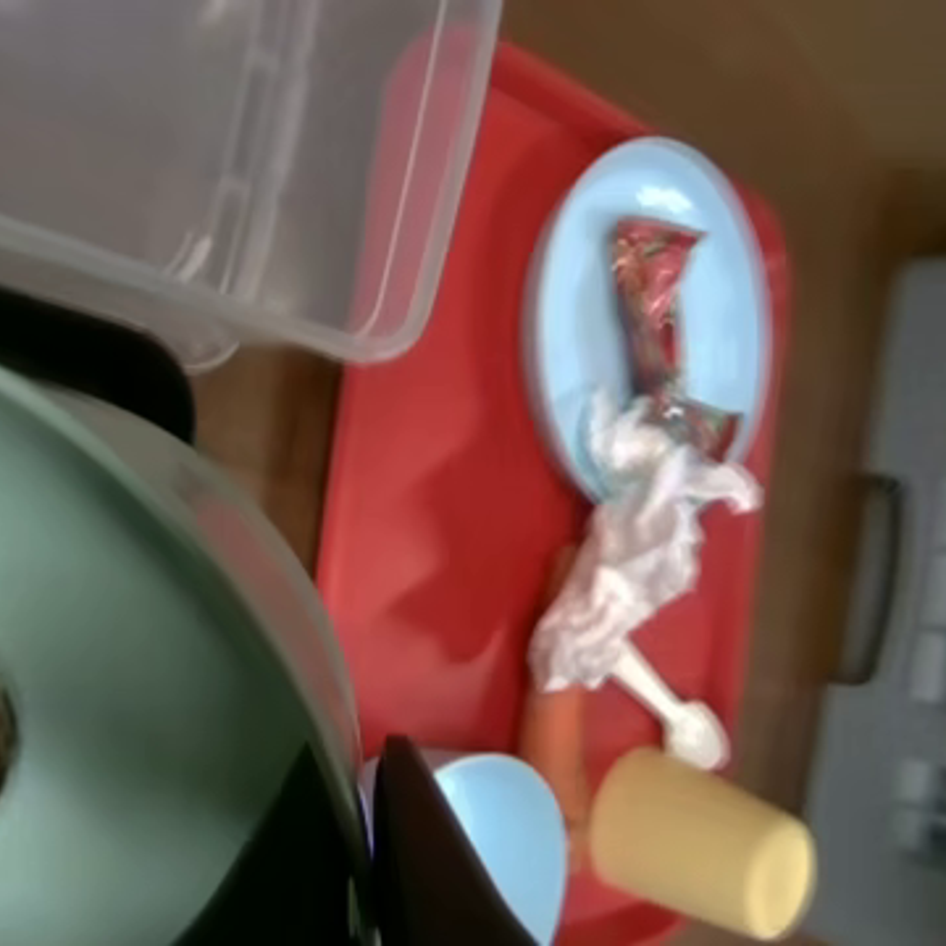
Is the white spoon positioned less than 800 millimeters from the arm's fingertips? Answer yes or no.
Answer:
yes
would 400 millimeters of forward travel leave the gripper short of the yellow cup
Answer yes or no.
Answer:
no
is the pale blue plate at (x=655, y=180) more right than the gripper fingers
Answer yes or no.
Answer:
yes
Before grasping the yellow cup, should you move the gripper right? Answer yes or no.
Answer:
yes
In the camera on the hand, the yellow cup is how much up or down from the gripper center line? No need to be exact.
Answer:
down: 257 millimeters
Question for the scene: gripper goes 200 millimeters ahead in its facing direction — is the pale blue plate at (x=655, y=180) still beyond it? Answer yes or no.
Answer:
yes
